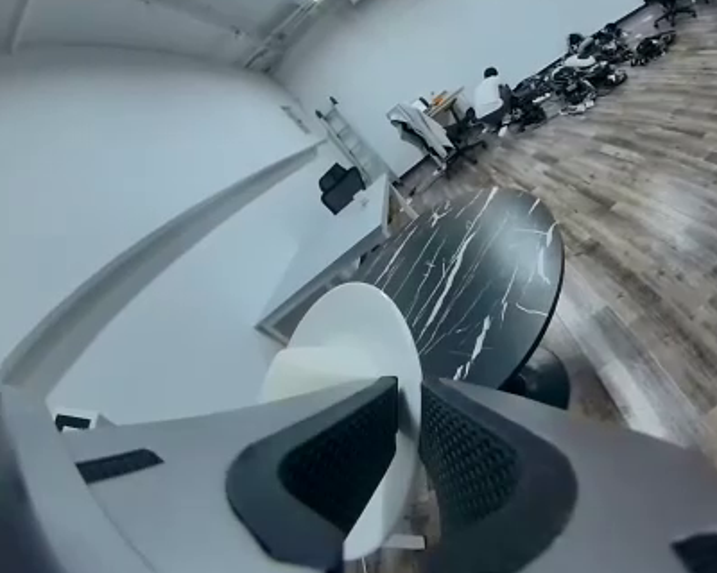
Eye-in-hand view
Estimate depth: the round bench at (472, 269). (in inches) ~21.7 in.
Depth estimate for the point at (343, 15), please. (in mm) ~2971 mm.
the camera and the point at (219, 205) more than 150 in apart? No.
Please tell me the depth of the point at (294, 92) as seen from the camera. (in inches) ~147.8 in.
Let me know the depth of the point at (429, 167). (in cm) ~376.5 cm.
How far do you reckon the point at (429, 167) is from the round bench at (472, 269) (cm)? ~376.3 cm.
